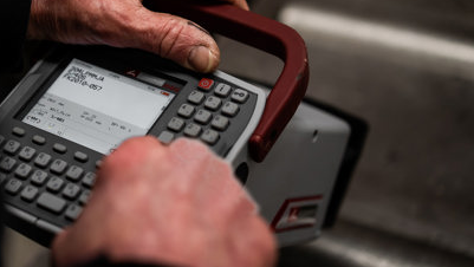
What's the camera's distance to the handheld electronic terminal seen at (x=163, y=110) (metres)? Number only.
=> 0.574
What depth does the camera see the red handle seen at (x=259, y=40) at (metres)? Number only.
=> 0.596
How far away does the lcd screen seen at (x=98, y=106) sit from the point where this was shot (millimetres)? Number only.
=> 585
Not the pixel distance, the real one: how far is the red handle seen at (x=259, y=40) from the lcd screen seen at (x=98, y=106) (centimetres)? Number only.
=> 10.8
